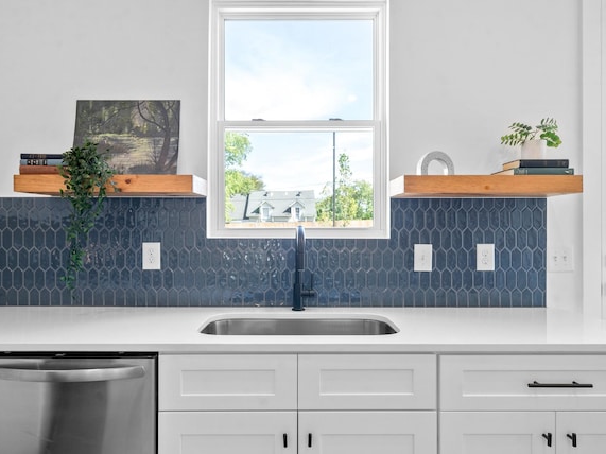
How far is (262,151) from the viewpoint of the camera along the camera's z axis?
92.8 inches

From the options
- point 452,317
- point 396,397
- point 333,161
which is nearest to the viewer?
point 396,397

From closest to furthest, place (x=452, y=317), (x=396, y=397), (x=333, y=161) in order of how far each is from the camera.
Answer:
1. (x=396, y=397)
2. (x=452, y=317)
3. (x=333, y=161)

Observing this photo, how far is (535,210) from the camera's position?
2.25m

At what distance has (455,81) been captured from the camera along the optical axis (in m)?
2.25

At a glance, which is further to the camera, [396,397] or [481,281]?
[481,281]

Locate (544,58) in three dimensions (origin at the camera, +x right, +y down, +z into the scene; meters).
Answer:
(1.12, -0.78, 2.25)

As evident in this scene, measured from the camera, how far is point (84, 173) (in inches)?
74.3

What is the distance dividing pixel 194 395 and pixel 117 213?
106 centimetres

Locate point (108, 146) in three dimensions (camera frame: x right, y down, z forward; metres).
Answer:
(-0.89, -0.37, 2.21)

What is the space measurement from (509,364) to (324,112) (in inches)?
55.6

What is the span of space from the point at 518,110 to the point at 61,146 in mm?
2136

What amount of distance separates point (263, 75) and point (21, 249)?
1413 mm

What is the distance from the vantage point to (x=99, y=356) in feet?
5.11

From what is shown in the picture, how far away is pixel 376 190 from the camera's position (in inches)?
91.8

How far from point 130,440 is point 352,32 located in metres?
2.01

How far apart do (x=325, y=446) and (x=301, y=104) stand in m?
1.54

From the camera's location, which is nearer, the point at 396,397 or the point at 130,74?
the point at 396,397

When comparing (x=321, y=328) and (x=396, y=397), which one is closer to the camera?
(x=396, y=397)

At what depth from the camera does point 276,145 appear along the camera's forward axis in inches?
93.0

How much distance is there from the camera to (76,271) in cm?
213

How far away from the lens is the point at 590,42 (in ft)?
7.36

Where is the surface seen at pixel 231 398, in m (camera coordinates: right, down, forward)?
(-0.23, 0.55, 1.55)
